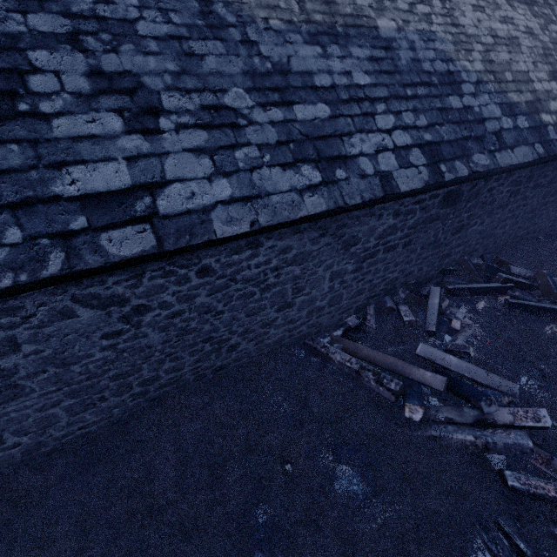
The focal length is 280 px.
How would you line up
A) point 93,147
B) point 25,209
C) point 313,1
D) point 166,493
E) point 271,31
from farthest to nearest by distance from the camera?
point 313,1, point 271,31, point 166,493, point 93,147, point 25,209

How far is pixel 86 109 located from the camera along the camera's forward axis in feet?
8.73

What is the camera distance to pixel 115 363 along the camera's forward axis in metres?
3.36

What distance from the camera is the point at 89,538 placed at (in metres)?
2.78

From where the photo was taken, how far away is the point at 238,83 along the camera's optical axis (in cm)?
332

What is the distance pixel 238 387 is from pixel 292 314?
4.74 feet

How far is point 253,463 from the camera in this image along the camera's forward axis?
3.68 m

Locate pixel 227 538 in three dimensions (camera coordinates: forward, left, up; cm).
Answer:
(293, 53, -273)

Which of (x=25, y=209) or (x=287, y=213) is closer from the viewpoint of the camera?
(x=25, y=209)

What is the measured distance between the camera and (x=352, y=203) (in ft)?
11.6

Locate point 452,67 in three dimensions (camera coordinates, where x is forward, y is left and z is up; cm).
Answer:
(493, -309, 374)

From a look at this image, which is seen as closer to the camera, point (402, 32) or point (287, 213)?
point (287, 213)

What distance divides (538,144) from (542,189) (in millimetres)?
1851

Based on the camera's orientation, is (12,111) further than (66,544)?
No

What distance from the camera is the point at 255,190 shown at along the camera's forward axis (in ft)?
10.2

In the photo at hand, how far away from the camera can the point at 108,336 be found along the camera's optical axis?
10.2ft

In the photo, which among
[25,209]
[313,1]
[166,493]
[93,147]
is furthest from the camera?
[313,1]

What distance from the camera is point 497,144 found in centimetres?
494

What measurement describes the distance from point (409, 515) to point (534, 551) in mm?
1434

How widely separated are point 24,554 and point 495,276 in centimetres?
857

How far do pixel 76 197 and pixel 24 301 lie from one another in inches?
41.1

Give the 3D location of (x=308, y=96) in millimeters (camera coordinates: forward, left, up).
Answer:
(3652, -394, 2391)

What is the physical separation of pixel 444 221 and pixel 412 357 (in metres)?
2.62
